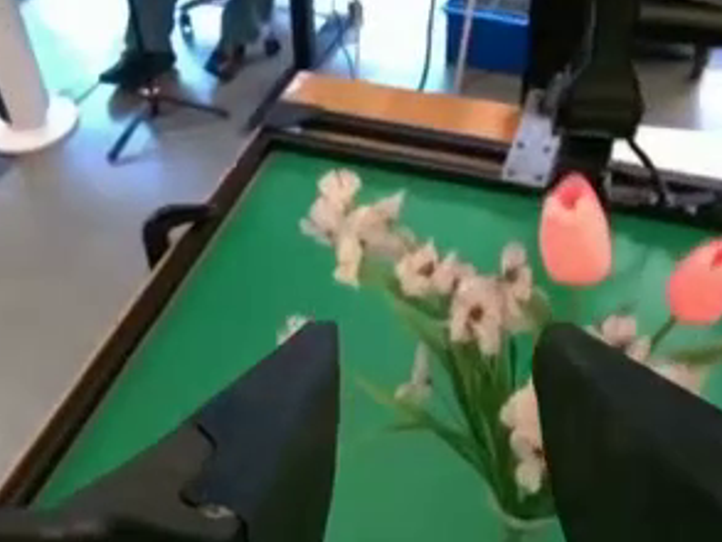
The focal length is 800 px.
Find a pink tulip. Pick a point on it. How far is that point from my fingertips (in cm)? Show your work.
Where the fingertips would meet: pixel (436, 364), depth ≈ 11.0 cm
Pink tulip: pixel (577, 237), depth ≈ 36.6 cm
Forward = object depth − fingertip depth = 36.6 − 11.0 = 25.6 cm
Right of the fingertips ≈ 8.9 cm
Down from the fingertips ≈ -1.3 cm
Straight-line distance = √(forward² + right² + down²) = √(25.6² + 8.9² + (-1.3)²) = 27.1 cm
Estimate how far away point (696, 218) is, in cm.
86.1
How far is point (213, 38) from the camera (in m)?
3.015
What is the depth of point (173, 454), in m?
0.069
